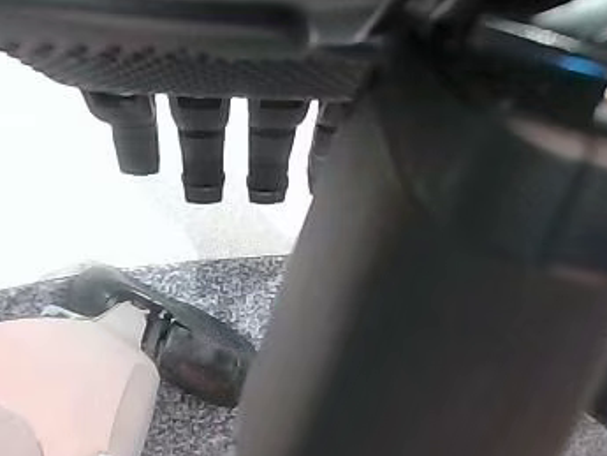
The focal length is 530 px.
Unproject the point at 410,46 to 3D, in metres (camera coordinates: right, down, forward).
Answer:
(0.013, -0.023, 0.071)

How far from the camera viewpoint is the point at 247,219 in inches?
19.95

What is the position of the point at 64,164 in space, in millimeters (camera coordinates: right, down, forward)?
(-219, -58, 466)

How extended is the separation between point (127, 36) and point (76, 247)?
17.39 inches

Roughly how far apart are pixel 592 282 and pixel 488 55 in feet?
0.105

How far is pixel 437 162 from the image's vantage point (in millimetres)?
66

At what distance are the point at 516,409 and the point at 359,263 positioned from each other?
0.095 feet

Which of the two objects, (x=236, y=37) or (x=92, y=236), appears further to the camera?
(x=92, y=236)

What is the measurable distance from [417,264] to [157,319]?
0.404 m

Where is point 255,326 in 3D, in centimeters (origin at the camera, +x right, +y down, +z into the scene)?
(-4.6, 9.4, 50.3)

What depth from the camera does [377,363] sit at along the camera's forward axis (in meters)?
0.069

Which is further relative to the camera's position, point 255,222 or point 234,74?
point 255,222

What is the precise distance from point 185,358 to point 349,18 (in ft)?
1.381

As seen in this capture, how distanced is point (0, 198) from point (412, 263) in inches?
18.86

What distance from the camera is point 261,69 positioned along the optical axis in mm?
74

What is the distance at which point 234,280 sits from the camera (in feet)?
1.639

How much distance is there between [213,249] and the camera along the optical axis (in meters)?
0.496

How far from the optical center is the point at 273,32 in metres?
0.066

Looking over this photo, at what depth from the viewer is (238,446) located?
0.090m

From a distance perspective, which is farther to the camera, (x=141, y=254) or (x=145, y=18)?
(x=141, y=254)

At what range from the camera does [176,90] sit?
85 millimetres
